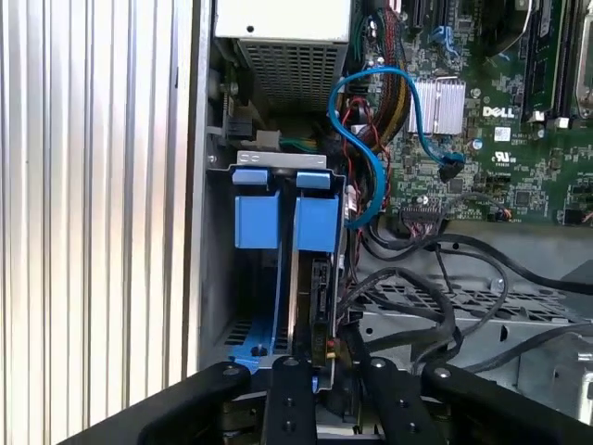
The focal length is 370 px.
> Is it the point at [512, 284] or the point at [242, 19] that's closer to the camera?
The point at [242, 19].
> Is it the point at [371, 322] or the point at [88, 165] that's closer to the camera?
The point at [371, 322].
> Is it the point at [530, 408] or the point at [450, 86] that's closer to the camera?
The point at [530, 408].
